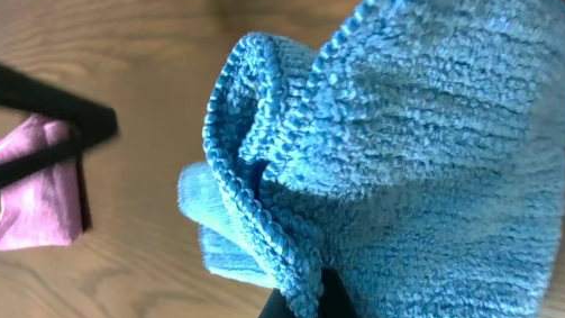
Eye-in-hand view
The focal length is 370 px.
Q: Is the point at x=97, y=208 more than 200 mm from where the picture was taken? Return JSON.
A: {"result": true}
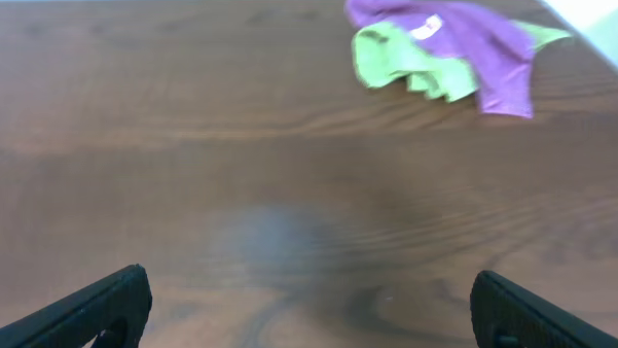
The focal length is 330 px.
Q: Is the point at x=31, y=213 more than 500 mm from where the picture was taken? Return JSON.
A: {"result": false}
